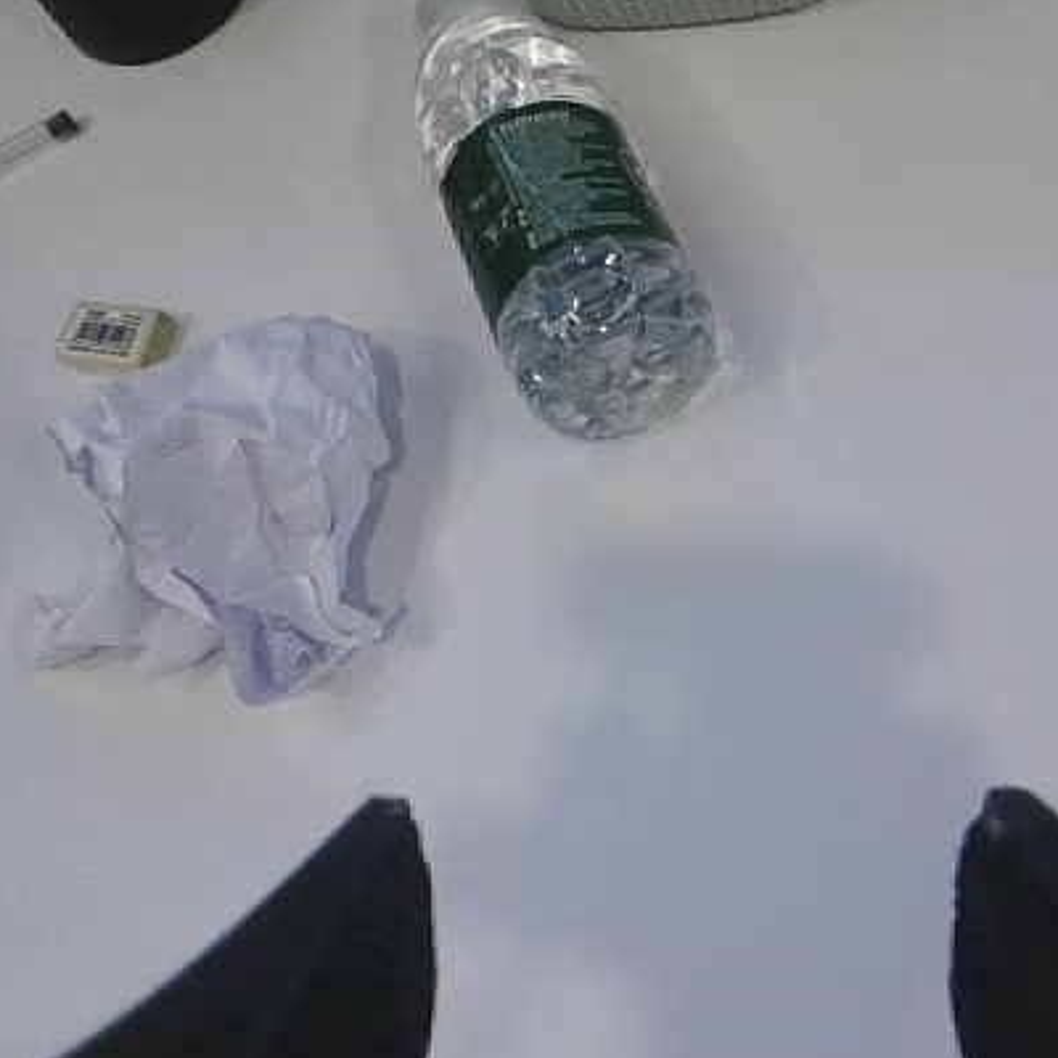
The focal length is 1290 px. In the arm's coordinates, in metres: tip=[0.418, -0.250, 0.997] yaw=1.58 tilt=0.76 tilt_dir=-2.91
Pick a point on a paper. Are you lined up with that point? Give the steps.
Paper: at (228, 461)
Spot straight below the gripper: (846, 923)
Error right in the image ≈ -0.152 m
Error up in the image ≈ 0.118 m
Image right, in the arm's axes = (cos(yaw), sin(yaw)) = (cos(1.58), sin(1.58)) = (-0.009, 1.000)
Image up, in the arm's axes = (-sin(yaw), cos(yaw)) = (-1.000, -0.009)
Move = error right × image right + error up × image up = -0.152 × (-0.009, 1.000) + 0.118 × (-1.000, -0.009) = (-0.117, -0.153) m
Goal = tip + move = (0.418, -0.250) + (-0.117, -0.153) = (0.301, -0.403) m
Distance to move = √((-0.117)² + (-0.153)²) = 0.193 m
Lined up (within 0.02 m)? 0.193 ≥ 0.02, so no
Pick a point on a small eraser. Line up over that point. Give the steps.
Small eraser: at (112, 337)
Spot straight below the gripper: (846, 923)
Error right in the image ≈ -0.230 m
Error up in the image ≈ 0.191 m
Image right, in the arm's axes = (cos(yaw), sin(yaw)) = (cos(1.58), sin(1.58)) = (-0.009, 1.000)
Image up, in the arm's axes = (-sin(yaw), cos(yaw)) = (-1.000, -0.009)
Move = error right × image right + error up × image up = -0.230 × (-0.009, 1.000) + 0.191 × (-1.000, -0.009) = (-0.189, -0.232) m
Goal = tip + move = (0.418, -0.250) + (-0.189, -0.232) = (0.229, -0.482) m
Distance to move = √((-0.189)² + (-0.232)²) = 0.299 m
Lined up before the move (within 0.02 m)? 0.299 ≥ 0.02, so no
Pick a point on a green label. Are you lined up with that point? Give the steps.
Green label: at (540, 178)
Spot straight below the gripper: (846, 923)
Error right in the image ≈ -0.070 m
Error up in the image ≈ 0.197 m
Image right, in the arm's axes = (cos(yaw), sin(yaw)) = (cos(1.58), sin(1.58)) = (-0.009, 1.000)
Image up, in the arm's axes = (-sin(yaw), cos(yaw)) = (-1.000, -0.009)
Move = error right × image right + error up × image up = -0.070 × (-0.009, 1.000) + 0.197 × (-1.000, -0.009) = (-0.196, -0.072) m
Goal = tip + move = (0.418, -0.250) + (-0.196, -0.072) = (0.222, -0.322) m
Distance to move = √((-0.196)² + (-0.072)²) = 0.209 m
Lined up (within 0.02 m)? 0.209 ≥ 0.02, so no
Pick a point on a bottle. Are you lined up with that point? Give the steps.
Bottle: at (588, 289)
Spot straight below the gripper: (846, 923)
Error right in the image ≈ -0.057 m
Error up in the image ≈ 0.161 m
Image right, in the arm's axes = (cos(yaw), sin(yaw)) = (cos(1.58), sin(1.58)) = (-0.009, 1.000)
Image up, in the arm's axes = (-sin(yaw), cos(yaw)) = (-1.000, -0.009)
Move = error right × image right + error up × image up = -0.057 × (-0.009, 1.000) + 0.161 × (-1.000, -0.009) = (-0.160, -0.058) m
Goal = tip + move = (0.418, -0.250) + (-0.160, -0.058) = (0.258, -0.308) m
Distance to move = √((-0.160)² + (-0.058)²) = 0.170 m
Lined up (within 0.02 m)? 0.170 ≥ 0.02, so no
